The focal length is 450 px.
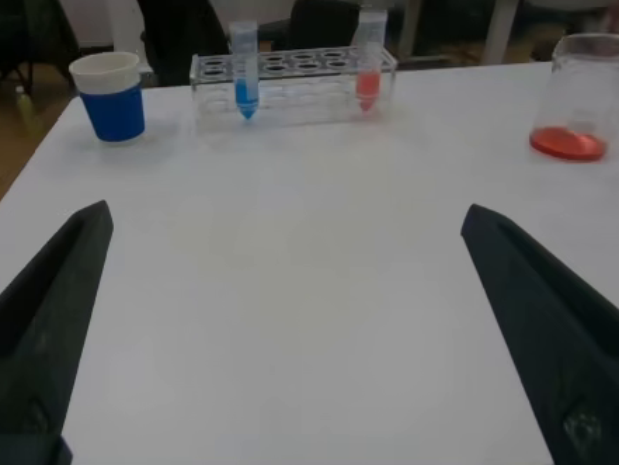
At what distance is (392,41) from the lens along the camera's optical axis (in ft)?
10.690

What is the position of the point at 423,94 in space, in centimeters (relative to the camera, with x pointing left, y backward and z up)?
(-15.0, -63.5, 18.5)

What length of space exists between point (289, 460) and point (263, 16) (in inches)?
134.53

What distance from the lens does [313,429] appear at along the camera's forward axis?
260mm

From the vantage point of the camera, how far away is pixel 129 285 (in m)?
0.340

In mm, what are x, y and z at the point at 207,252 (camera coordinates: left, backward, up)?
(87, -375, -17)

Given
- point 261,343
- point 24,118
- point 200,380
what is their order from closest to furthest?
point 200,380 → point 261,343 → point 24,118

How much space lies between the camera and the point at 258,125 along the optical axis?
55.6cm

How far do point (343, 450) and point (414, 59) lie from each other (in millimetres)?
2957

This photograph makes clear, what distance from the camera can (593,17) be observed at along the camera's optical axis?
3.632 m

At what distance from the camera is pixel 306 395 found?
277 mm

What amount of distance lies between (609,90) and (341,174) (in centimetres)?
25.2

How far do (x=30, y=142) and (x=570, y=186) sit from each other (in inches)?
89.32

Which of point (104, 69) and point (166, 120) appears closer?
point (104, 69)

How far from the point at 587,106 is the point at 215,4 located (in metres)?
3.138

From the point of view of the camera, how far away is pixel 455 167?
1.609 feet

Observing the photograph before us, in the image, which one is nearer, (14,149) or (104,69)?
(104,69)

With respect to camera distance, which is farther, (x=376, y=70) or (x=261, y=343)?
(x=376, y=70)

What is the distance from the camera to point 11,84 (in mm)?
2624

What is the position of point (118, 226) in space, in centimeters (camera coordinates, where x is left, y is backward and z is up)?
(17.5, -39.6, 0.5)

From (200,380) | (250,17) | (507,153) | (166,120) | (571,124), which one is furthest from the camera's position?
(250,17)

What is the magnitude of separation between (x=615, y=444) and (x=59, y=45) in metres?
2.806

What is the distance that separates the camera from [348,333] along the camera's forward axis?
0.315 meters
